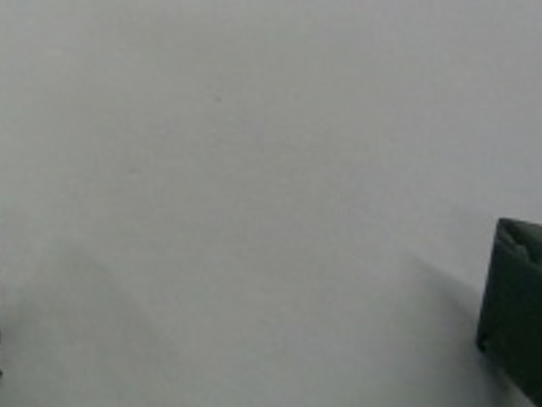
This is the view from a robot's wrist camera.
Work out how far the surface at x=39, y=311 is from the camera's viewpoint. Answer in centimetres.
~9.9 cm

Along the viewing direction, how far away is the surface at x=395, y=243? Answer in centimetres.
~11.6 cm

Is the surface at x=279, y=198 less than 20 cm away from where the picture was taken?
Yes

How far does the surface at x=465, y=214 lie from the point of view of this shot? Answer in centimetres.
~12.1 cm

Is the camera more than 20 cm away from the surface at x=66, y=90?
No

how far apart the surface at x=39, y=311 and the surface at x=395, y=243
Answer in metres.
~0.067 m

